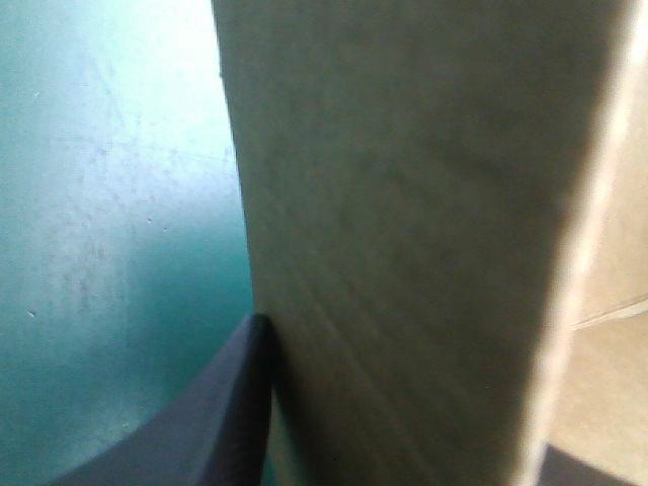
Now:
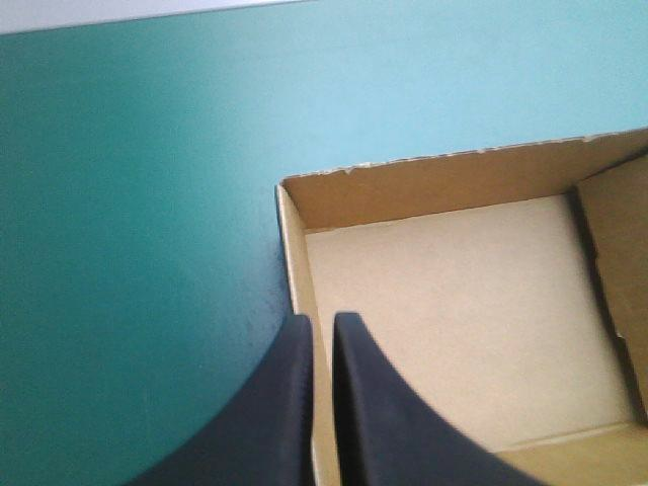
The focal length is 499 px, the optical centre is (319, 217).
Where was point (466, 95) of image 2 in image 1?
out of view
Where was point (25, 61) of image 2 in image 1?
out of view
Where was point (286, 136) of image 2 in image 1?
out of view
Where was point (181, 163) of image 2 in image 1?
out of view
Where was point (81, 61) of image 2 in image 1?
out of view
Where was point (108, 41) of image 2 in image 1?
out of view
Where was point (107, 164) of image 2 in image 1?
out of view
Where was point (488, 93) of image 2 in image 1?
out of view
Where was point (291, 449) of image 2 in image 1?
on the gripper
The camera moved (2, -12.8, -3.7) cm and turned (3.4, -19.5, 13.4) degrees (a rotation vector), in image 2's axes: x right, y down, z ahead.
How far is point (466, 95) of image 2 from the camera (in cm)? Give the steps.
Match in image 1: out of view, so can't triangulate
Depth ≈ 43.2 cm
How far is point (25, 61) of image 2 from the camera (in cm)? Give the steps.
Match in image 1: out of view, so can't triangulate
Depth ≈ 43.3 cm
